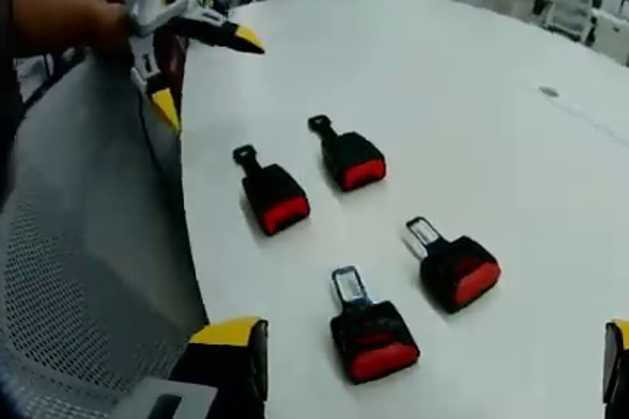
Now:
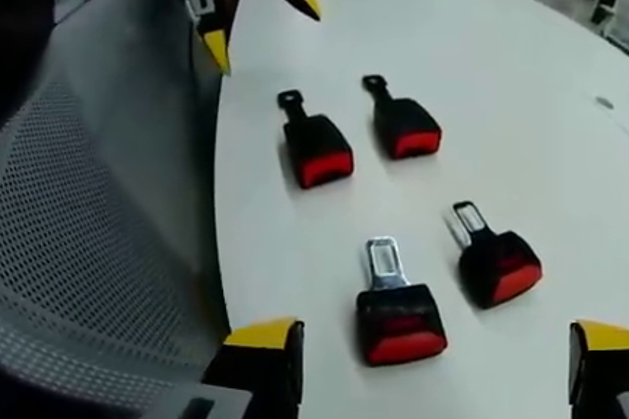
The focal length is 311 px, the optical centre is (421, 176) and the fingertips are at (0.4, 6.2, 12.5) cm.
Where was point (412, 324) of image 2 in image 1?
[383, 340]
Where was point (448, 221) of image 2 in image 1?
[404, 238]
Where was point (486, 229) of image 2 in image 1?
[440, 239]
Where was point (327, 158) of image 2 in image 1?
[285, 204]
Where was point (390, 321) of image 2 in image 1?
[363, 340]
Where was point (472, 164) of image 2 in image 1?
[421, 179]
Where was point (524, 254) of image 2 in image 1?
[480, 255]
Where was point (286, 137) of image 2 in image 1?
[246, 191]
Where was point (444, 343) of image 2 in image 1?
[416, 352]
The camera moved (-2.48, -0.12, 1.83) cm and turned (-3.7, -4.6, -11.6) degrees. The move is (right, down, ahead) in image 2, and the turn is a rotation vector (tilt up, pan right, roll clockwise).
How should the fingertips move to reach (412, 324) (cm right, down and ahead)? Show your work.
In image 1: (383, 340)
Lens distortion: too large to triangulate
Estimated depth ≈ 17.3 cm
Right of the camera ≈ -0.6 cm
Down from the camera ≈ 8.9 cm
Offset = (right, down, depth) - fingertips = (-0.6, 8.9, 17.3) - (0.4, 6.2, 12.5) = (-1.0, 2.7, 4.8) cm
Between the fingers? no
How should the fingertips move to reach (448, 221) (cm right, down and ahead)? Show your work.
In image 1: (404, 238)
Lens distortion: small
Without the rotation = (404, 238) rotated by (3.7, 4.6, 11.6) degrees = (419, 215)
Disparity in x = 419 - 448 = -29 px
Pixels from centre = 419 - 421 = -2 px
Depth = (focal length * move right - pixels from centre * move ahead) / disparity = (311 * (-2.48) - (-2) * 1.83) / (-29) = (-771.28 - (-3.66)) / (-29) = -767.62 / (-29) = 26.5 cm
Right of the camera = (x - centre x) * depth / focal length = (448 - 421) * 26.5 / 311 = 2.3 cm
Down from the camera = (y - centre y) * depth / focal length = (221 - 176) * 26.5 / 311 = 3.8 cm
Offset = (right, down, depth) - fingertips = (2.3, 3.8, 26.5) - (0.4, 6.2, 12.5) = (1.9, -2.4, 14.0) cm
Between the fingers? no
